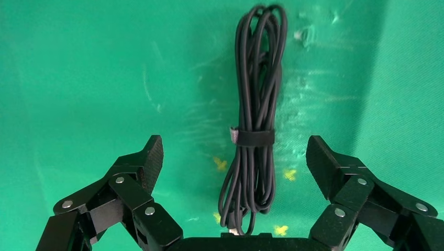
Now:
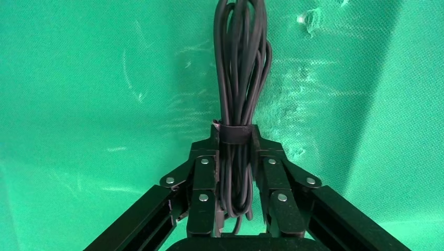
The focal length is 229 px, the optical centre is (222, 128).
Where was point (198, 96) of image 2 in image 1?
[210, 105]
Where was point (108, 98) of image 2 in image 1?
[131, 109]
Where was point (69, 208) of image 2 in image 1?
hidden
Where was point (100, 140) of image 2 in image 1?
[123, 146]
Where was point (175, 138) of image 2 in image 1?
[190, 143]
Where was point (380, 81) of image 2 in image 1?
[371, 86]
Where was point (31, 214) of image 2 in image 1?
hidden
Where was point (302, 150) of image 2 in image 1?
[305, 151]
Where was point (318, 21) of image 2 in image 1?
[312, 37]
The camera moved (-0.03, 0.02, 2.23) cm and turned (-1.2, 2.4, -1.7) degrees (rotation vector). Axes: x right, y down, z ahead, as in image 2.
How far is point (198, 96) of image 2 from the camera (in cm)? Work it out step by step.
In image 1: (210, 105)
Lens distortion: small
Corrected for the turn = (210, 105) rotated by (1.2, -2.4, 1.7) degrees = (201, 100)
Shift in y = 100 - 96 = 4 px, too small to triangulate
Depth by eye ~ 17.4 cm
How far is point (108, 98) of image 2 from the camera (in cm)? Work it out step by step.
In image 1: (131, 109)
Lens distortion: small
Corrected for the turn = (131, 109) rotated by (1.2, -2.4, 1.7) degrees = (120, 101)
Shift in x = 120 - 108 = 12 px
Pixels from centre = 120 - 222 = -102 px
Depth = (focal length * move right - pixels from centre * move ahead) / shift = (229 * (-0.03) - (-102) * 2.23) / 12 = (-6.87 - (-227.46)) / 12 = 220.59 / 12 = 18.4 cm
